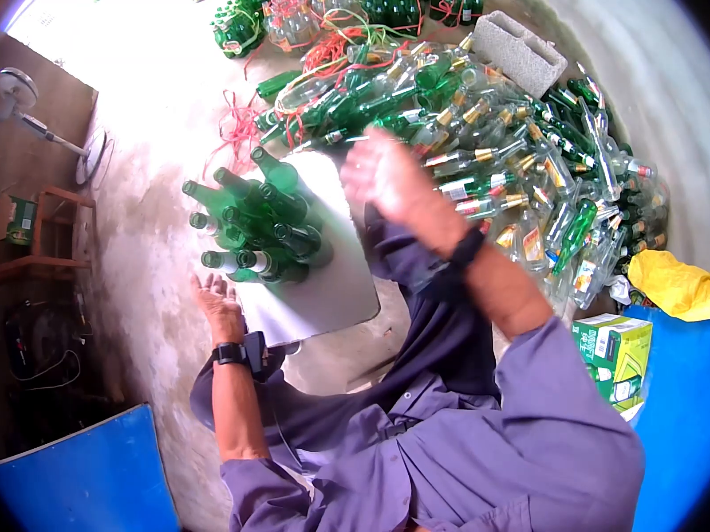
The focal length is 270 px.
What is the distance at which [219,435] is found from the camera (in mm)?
309

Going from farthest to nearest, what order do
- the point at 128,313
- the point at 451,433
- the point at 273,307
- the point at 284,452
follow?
the point at 128,313
the point at 273,307
the point at 284,452
the point at 451,433

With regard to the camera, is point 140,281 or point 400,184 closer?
point 400,184

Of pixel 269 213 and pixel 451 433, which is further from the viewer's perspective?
pixel 269 213

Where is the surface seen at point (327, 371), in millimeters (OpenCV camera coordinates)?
(-86, 338, 830)

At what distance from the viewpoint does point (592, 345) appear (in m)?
0.610

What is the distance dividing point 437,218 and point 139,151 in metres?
1.472

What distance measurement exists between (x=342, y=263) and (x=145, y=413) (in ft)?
3.749

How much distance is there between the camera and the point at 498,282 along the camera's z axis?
28.3 cm

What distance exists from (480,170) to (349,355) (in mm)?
715

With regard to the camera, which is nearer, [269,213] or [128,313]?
[269,213]

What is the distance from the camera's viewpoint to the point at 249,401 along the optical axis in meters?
0.368

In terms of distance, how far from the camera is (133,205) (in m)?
0.958

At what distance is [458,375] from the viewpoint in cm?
39.3

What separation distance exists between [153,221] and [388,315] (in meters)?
1.040

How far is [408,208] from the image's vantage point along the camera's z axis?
299mm

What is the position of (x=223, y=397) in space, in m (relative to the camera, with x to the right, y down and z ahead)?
(-0.201, 0.202, 0.350)

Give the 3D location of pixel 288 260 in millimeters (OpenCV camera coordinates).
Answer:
(-122, -10, 489)

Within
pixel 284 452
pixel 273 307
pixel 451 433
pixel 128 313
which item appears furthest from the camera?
pixel 128 313

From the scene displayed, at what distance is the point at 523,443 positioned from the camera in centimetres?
17.9

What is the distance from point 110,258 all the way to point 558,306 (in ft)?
6.173

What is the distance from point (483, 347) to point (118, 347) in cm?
141.4

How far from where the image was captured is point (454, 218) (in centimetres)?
28.3
